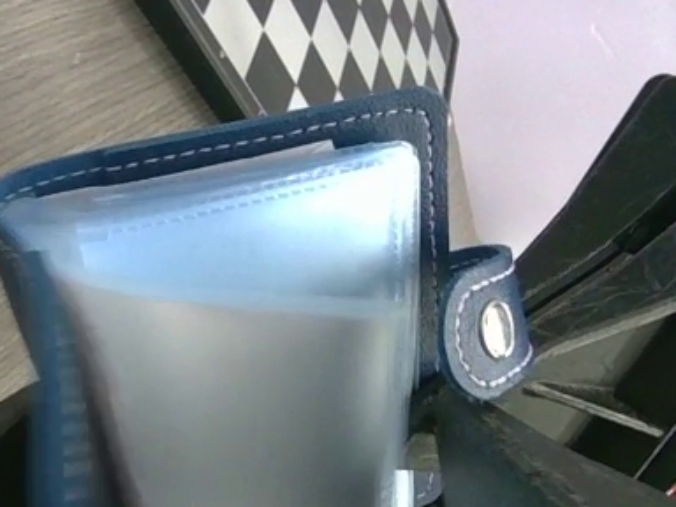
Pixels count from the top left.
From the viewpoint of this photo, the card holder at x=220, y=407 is 4.3in away.
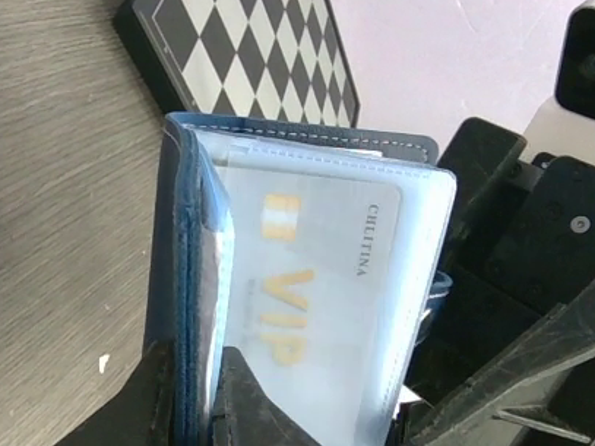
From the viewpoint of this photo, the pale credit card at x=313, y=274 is 5.9in away.
